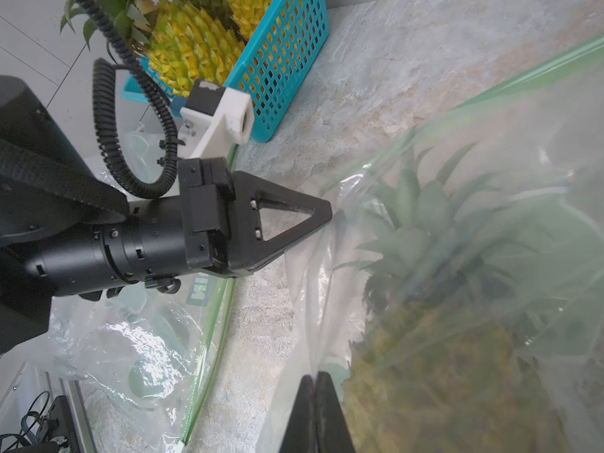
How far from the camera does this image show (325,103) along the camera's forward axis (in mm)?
355

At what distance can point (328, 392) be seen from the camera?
7.9 centimetres

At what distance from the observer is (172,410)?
0.300 m

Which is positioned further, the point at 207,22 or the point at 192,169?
the point at 207,22

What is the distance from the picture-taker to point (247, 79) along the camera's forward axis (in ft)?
1.010

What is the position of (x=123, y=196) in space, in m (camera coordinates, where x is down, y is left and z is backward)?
(-0.016, 0.100, -0.150)

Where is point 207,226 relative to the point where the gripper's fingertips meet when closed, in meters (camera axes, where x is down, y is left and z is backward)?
(-0.055, 0.059, -0.055)

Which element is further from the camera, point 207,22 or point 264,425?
point 207,22

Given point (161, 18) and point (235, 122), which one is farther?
point (161, 18)

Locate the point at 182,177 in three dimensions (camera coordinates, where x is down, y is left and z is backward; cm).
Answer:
(-2.6, 6.9, -15.3)

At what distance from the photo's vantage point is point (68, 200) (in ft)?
0.430

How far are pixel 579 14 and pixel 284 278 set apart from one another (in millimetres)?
356

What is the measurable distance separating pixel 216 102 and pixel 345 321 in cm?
19.3

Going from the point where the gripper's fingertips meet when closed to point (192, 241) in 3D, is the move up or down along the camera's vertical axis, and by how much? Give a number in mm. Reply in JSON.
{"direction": "up", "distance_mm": 48}

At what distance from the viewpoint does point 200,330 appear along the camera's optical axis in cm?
31.4

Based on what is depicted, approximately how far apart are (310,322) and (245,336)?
8.6 centimetres

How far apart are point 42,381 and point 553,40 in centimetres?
89.1

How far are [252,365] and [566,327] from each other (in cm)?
26.4

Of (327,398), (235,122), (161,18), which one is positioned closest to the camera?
(327,398)

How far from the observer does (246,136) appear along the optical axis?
188mm

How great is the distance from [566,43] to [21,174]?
0.379 metres

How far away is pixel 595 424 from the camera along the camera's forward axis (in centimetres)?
13.3

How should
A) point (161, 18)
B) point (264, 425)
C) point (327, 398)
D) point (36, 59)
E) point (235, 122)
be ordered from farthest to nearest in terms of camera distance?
1. point (36, 59)
2. point (161, 18)
3. point (264, 425)
4. point (235, 122)
5. point (327, 398)

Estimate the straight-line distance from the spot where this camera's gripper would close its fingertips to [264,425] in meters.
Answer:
0.198

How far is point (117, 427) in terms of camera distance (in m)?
0.350

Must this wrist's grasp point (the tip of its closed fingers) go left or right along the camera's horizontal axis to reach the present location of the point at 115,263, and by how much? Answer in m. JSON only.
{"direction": "left", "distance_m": 0.122}

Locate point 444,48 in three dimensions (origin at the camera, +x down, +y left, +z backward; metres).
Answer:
(-0.182, -0.158, -0.284)
